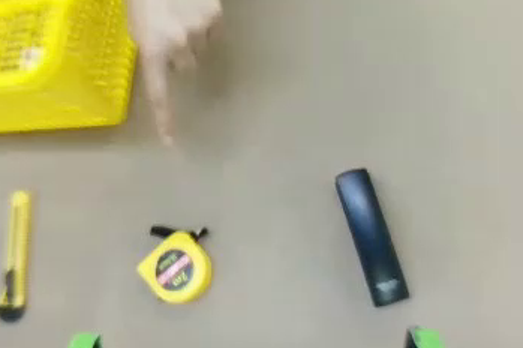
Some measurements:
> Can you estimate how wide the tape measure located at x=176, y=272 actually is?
6.1 centimeters
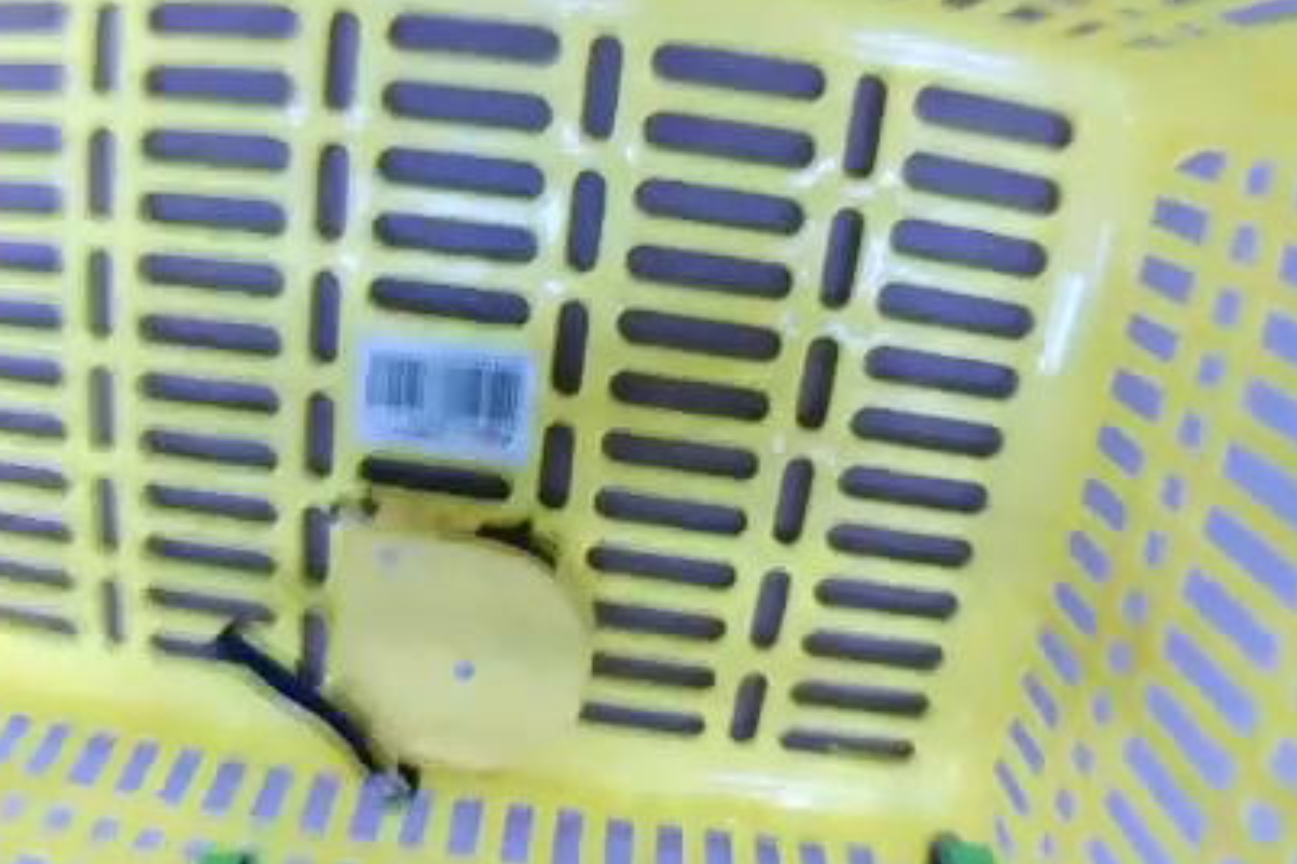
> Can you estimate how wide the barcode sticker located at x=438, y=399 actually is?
2.4 centimeters
